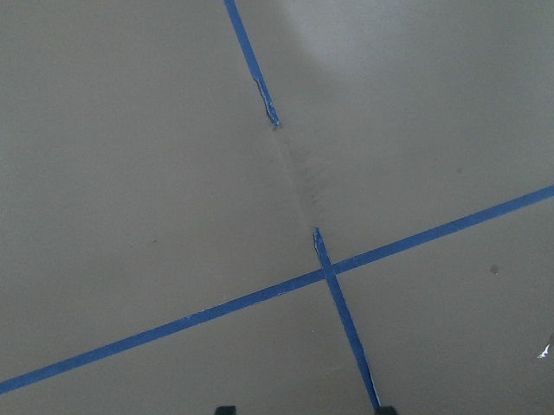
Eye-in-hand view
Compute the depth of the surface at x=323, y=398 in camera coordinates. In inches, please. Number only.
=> 13.9
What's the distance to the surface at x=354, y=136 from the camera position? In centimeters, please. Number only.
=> 39.4
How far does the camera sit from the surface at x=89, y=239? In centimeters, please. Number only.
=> 37.9
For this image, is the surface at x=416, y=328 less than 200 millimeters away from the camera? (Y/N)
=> N
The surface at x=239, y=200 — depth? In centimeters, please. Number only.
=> 38.4
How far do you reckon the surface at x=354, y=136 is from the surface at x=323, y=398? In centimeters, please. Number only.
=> 24.4
